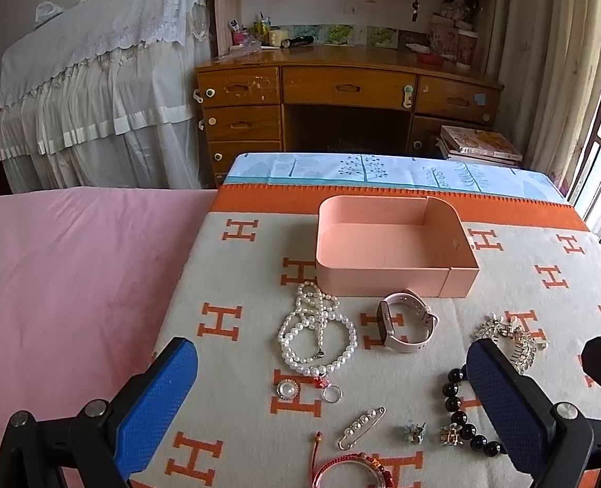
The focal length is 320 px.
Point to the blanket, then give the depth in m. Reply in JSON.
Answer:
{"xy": [247, 294], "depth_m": 0.359}

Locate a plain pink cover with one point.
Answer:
(44,273)

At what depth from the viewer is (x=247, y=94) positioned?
1127 millimetres

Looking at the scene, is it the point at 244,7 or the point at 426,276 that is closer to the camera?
the point at 426,276

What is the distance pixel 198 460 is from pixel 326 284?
0.22m

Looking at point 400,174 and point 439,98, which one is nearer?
point 400,174

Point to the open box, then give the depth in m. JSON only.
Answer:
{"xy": [383, 247], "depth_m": 0.400}

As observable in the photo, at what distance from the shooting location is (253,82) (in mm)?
1092

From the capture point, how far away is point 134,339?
462mm

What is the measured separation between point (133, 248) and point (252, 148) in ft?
2.65

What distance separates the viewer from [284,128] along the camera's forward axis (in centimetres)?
122.0

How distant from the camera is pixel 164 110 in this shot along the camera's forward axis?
1.12 m

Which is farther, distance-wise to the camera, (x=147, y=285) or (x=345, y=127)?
(x=345, y=127)

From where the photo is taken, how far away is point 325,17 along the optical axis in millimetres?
1303

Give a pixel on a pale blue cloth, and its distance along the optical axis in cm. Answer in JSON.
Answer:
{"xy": [383, 169], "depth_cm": 55.0}

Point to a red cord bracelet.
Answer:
(349, 484)

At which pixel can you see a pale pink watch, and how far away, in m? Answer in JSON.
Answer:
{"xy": [406, 322], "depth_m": 0.318}

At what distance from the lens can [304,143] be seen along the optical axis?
1.49 meters

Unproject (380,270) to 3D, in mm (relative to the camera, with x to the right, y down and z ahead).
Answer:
(80, 26, 316)

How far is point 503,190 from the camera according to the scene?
0.50 metres

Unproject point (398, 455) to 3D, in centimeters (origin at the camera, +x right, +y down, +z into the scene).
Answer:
(7.9, 17.9, 21.9)

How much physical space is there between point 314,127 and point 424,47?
2.249ft

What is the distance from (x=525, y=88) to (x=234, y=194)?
3.369ft
